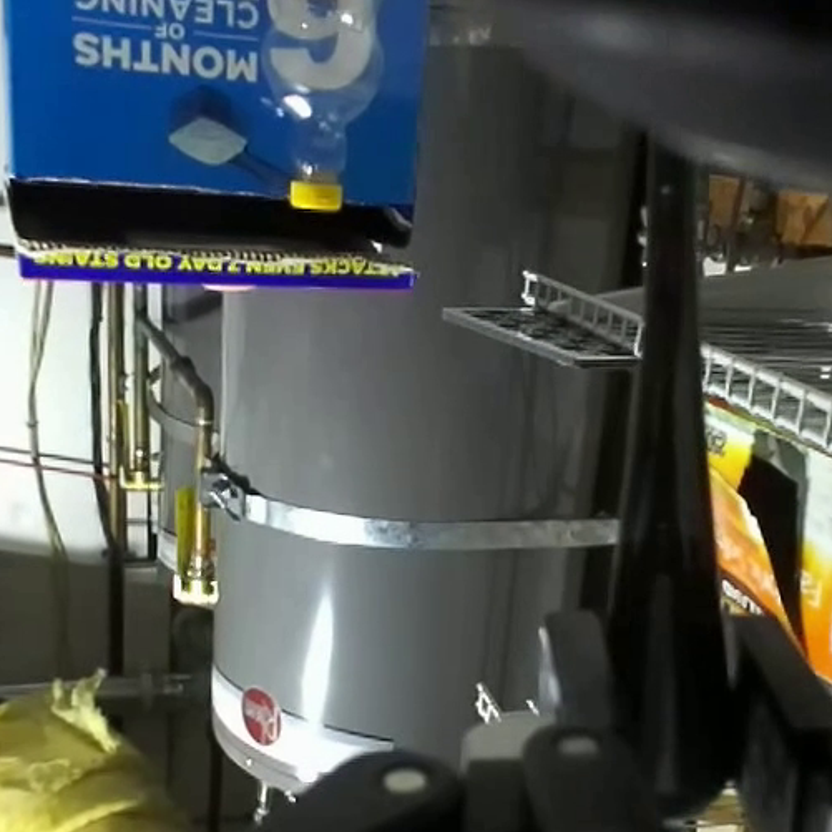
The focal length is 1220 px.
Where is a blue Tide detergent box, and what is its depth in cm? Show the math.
Pixel: (218, 48)
Edges: (10, 109), (419, 109)
Size in pixels = 419 - 10 = 409 px
Physical size ~ 28.8 cm
Depth = focal length * physical size / size in pixels = 1220 * 28.8 / 409 = 85.9 cm
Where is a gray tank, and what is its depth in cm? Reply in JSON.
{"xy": [396, 422], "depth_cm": 137.4}
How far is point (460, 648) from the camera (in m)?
1.47
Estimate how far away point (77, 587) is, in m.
2.52
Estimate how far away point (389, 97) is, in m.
0.90
